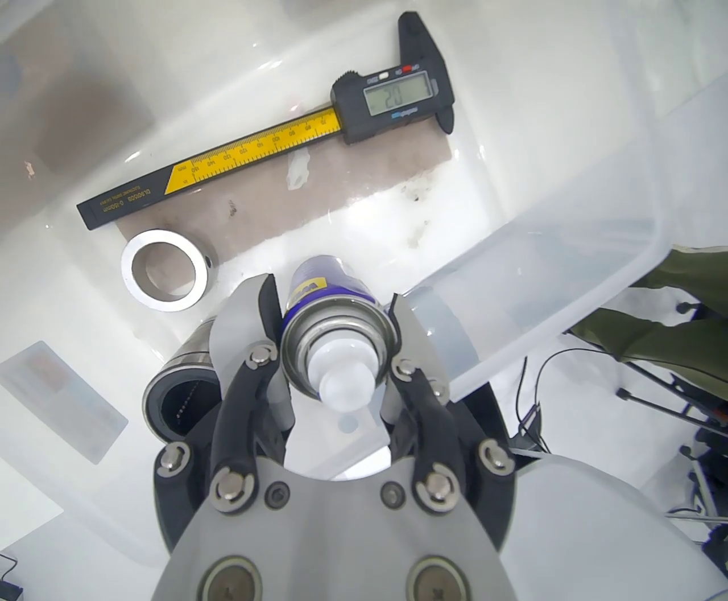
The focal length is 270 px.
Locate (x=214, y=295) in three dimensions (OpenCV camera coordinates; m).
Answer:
(-0.088, -0.006, 0.183)

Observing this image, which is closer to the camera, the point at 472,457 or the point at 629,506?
the point at 472,457

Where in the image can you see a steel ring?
[165,269]

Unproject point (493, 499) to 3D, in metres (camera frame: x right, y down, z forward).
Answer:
(0.037, 0.048, 0.064)

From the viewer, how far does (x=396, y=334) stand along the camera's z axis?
109 millimetres

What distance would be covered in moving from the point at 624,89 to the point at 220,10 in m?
0.30

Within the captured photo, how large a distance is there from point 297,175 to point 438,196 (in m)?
0.10

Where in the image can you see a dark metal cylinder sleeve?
[181, 388]

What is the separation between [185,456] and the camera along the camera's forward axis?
2.79 inches

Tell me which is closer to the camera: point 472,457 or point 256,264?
point 472,457

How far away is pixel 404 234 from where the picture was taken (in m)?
0.19

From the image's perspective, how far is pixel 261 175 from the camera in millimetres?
167

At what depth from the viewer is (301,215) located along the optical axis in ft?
0.58

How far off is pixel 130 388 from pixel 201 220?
0.435ft

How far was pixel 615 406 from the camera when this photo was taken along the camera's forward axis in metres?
1.31

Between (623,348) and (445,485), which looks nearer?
(445,485)

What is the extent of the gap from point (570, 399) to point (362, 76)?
1626 millimetres

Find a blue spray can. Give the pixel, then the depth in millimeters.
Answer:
(332, 295), 106 millimeters

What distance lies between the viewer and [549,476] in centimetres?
32.0

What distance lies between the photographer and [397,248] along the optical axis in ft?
0.64
